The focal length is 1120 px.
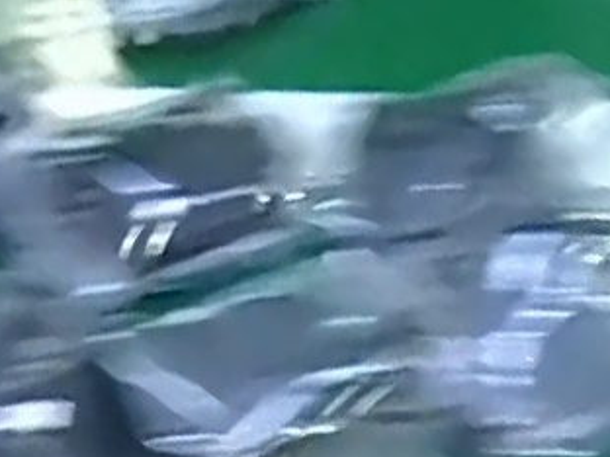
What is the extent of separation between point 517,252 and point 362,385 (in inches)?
3.06

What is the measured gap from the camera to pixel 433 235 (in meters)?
0.40

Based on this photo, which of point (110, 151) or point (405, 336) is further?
point (110, 151)

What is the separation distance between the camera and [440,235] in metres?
0.40

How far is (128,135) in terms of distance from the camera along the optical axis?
0.43 meters

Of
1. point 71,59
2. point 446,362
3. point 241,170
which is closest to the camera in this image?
point 446,362

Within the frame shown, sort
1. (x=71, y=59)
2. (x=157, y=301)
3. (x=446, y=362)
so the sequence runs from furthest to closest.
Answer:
(x=71, y=59)
(x=157, y=301)
(x=446, y=362)

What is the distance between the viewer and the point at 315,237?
0.42 meters

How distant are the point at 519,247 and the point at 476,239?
1.7cm

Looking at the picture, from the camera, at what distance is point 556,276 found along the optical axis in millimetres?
385

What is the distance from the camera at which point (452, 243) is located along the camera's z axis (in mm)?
399

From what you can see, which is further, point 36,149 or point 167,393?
point 36,149

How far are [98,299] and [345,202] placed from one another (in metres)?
0.10

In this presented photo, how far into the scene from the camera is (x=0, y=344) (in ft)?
1.19

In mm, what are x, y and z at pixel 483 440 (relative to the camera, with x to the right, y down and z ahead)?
(57, 67, 356)

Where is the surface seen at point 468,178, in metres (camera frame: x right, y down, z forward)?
(0.060, -0.018, 0.418)

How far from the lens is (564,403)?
0.36 metres

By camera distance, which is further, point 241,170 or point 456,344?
point 241,170

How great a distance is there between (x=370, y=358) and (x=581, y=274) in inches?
3.29

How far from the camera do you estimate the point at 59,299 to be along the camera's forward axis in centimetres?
38.3

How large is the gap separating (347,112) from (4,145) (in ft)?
0.43

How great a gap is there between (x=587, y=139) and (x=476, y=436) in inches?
5.34

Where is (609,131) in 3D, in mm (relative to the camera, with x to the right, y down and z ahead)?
(117, -37, 436)
